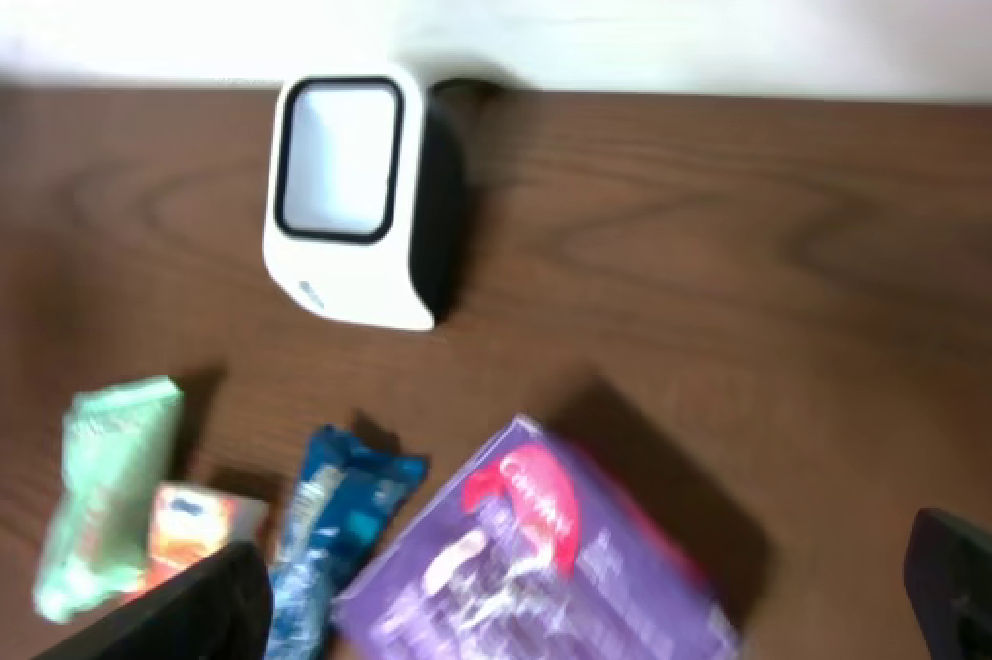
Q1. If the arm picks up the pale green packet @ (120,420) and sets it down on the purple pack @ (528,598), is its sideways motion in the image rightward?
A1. Yes

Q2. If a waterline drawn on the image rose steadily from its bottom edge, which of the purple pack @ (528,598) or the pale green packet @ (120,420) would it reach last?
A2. The pale green packet

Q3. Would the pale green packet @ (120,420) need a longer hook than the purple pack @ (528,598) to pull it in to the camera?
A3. Yes

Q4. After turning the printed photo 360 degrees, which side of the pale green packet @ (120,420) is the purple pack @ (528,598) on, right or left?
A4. Right

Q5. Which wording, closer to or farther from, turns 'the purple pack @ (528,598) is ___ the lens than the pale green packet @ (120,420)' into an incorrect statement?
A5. Farther from

